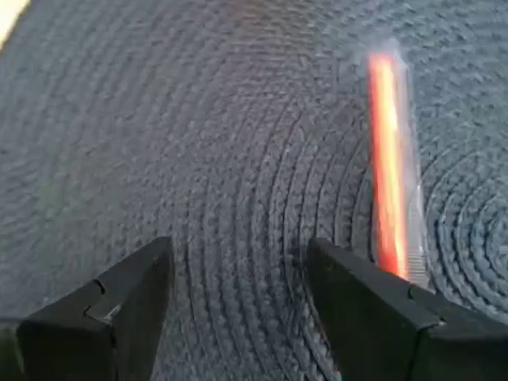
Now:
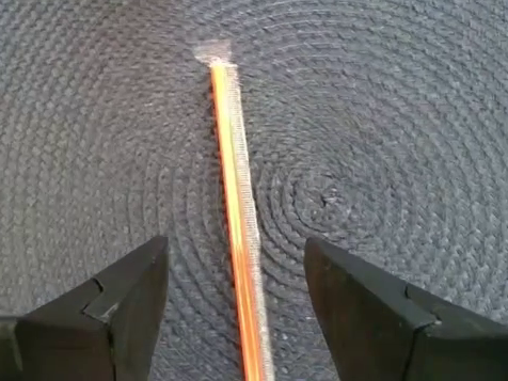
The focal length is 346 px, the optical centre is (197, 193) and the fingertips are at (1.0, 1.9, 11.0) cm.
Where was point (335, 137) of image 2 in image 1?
out of view
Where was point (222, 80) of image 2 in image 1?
[392, 82]
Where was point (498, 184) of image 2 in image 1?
out of view
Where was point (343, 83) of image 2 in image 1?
out of view
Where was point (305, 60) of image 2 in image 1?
[507, 77]
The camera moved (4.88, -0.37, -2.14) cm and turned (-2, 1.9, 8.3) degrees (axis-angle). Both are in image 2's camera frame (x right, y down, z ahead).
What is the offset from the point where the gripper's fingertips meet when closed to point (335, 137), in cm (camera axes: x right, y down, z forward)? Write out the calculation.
Same point in image 1: out of view, so can't triangulate
Estimated depth ≈ 13.0 cm
Right of the camera = (x - centre x) · depth / focal length = (335 - 197) · 13.0 / 346 = 5.2 cm
Down from the camera = (y - centre y) · depth / focal length = (137 - 193) · 13.0 / 346 = -2.1 cm
Offset = (right, down, depth) - fingertips = (5.2, -2.1, 13.0) - (1.0, 1.9, 11.0) = (4.2, -4.0, 2.0) cm
Between the fingers? no
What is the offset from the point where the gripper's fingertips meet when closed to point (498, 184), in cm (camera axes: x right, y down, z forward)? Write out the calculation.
Same point in image 1: out of view, so can't triangulate
Estimated depth ≈ 12.3 cm
Right of the camera ≈ 10.9 cm
Down from the camera ≈ -0.3 cm
Offset = (right, down, depth) - fingertips = (10.9, -0.3, 12.3) - (1.0, 1.9, 11.0) = (9.9, -2.2, 1.3) cm
Between the fingers? no
